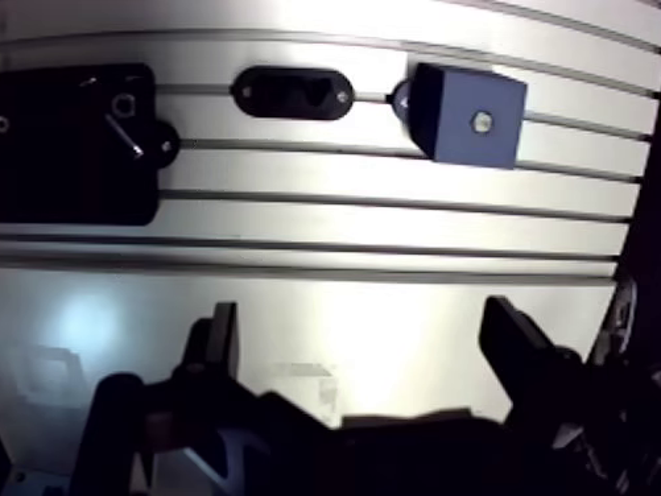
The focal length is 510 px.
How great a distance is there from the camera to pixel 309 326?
522 millimetres

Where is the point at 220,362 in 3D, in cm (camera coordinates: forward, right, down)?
(12.7, -2.8, 3.0)

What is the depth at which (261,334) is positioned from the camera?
20.45 inches

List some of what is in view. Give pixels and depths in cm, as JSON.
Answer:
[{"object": "small black holder", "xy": [292, 94], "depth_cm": 41.5}, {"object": "bolt", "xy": [125, 136], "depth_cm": 41.2}, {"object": "black plate", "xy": [33, 158], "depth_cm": 41.0}, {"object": "table", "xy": [284, 224], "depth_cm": 48.2}, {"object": "blue block", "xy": [470, 116], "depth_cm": 38.1}]

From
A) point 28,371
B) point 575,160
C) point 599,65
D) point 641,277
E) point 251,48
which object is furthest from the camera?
point 641,277

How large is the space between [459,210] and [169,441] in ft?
1.383

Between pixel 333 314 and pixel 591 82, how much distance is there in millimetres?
365

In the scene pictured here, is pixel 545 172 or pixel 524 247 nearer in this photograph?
pixel 545 172

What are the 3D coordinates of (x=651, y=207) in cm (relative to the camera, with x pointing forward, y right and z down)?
(165.9, 124.0, -15.4)

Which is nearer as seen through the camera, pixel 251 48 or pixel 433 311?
pixel 251 48

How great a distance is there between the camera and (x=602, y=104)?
1.501 feet

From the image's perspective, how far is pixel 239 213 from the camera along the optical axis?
0.472 m

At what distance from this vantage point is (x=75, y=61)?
0.388m

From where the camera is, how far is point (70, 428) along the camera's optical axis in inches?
21.96

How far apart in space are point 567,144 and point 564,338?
24.1cm

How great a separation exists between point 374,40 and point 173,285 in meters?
0.301

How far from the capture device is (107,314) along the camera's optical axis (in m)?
0.490

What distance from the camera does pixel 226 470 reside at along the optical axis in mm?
108
